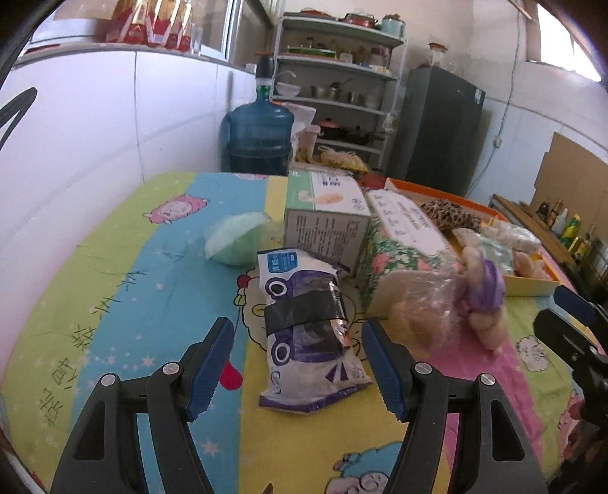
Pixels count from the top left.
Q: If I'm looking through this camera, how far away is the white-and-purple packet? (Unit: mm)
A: 131 mm.
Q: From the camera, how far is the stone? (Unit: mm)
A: Not found.
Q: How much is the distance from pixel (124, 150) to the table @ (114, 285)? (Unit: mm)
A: 273 mm.
